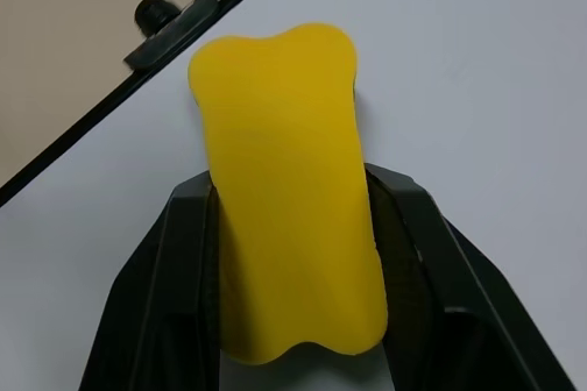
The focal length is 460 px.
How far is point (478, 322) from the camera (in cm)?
6.1
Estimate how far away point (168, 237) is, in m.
0.073
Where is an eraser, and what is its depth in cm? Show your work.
Position in the image: (284, 215)
Endpoints: (269, 36), (305, 341)
Apparent span = sqrt((305 - 269)**2 + (341 - 36)**2) = 307 px
Physical span ~ 6.2 cm
Distance from the camera = focal length * physical span / apparent span = 460 * 6.2 / 307 = 9.3 cm
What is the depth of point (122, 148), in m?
0.121
